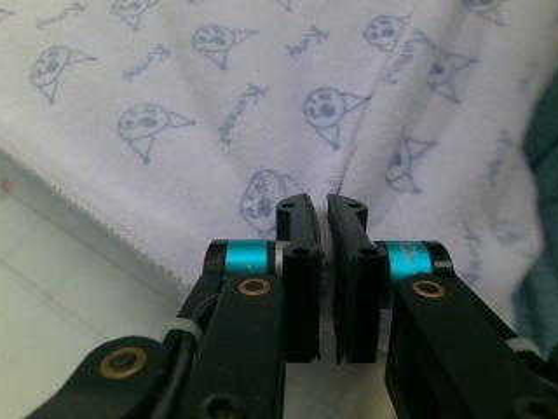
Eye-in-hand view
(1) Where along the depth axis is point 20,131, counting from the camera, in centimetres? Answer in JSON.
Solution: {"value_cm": 13.9}
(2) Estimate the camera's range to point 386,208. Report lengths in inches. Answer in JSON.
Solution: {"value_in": 5.1}
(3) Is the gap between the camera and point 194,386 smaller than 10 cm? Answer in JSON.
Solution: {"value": true}
